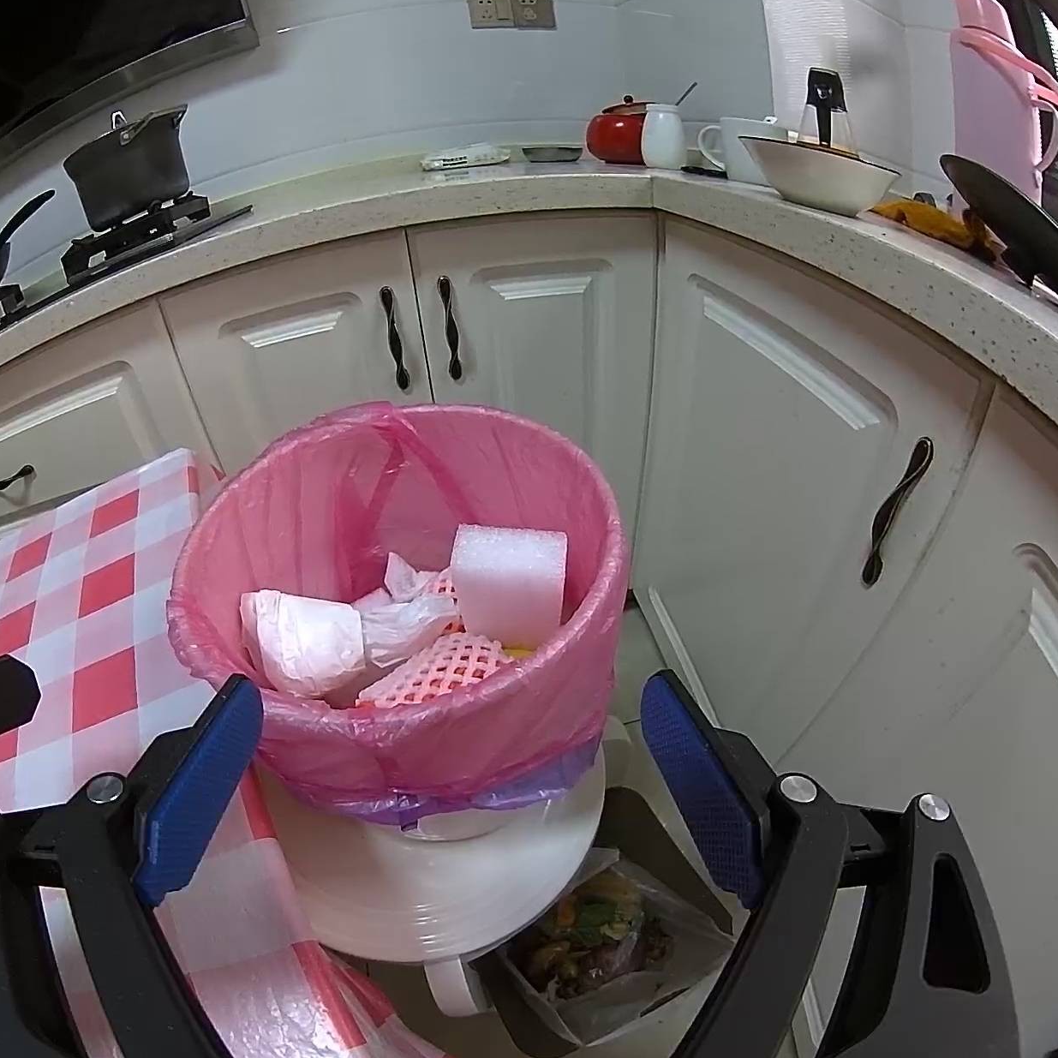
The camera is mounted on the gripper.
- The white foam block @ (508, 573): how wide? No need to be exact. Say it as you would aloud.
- two inches
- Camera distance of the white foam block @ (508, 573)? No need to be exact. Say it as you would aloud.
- nine inches
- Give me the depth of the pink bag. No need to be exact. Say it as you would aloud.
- fifteen inches
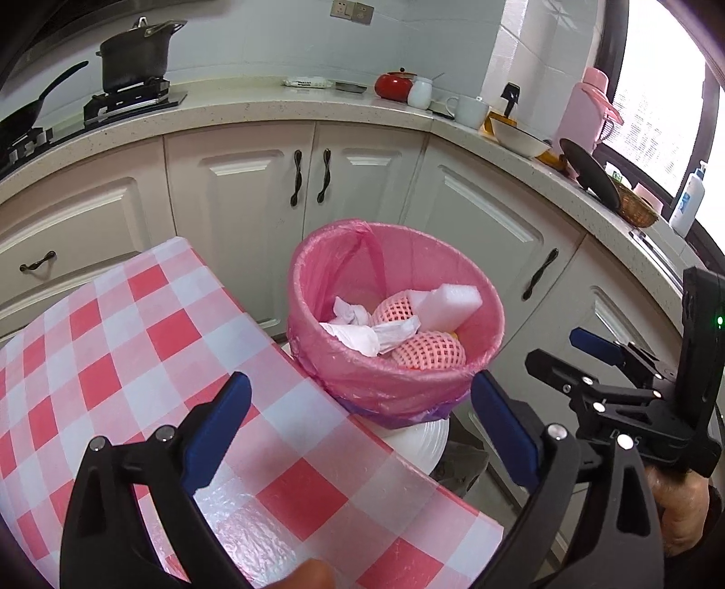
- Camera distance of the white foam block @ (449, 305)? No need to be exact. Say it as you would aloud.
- twelve inches
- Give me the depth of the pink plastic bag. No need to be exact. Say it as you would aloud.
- fifteen inches
